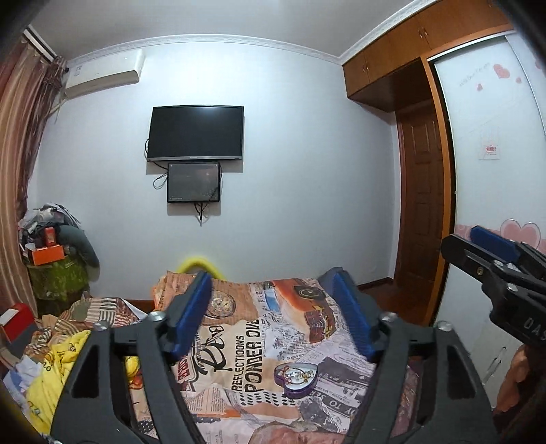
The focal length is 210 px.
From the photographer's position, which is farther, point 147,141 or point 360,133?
point 360,133

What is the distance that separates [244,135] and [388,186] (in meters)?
1.612

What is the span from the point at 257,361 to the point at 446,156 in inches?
55.02

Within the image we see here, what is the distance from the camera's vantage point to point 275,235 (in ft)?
5.610

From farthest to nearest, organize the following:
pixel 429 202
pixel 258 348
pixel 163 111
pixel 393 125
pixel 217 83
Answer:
pixel 393 125 → pixel 429 202 → pixel 217 83 → pixel 163 111 → pixel 258 348

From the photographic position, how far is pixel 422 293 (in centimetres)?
167.1

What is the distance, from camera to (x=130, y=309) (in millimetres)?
817

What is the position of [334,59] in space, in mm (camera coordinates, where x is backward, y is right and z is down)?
(-1712, 661, -1736)

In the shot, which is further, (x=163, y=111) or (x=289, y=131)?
(x=289, y=131)

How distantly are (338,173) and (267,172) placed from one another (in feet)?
2.201

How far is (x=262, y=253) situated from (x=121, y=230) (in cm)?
116.8

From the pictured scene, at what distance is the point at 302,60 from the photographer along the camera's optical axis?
1.638 metres

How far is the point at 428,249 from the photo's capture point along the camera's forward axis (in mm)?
1653

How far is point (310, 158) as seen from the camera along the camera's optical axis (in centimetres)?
174.4

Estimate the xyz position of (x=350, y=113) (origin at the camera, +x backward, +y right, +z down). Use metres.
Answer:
(-1.838, 0.776, -1.082)

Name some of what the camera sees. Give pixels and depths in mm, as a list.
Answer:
- glossy black television (196, 132): 1381 mm

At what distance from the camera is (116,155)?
125.7 centimetres

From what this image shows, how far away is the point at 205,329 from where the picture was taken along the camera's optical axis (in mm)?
608
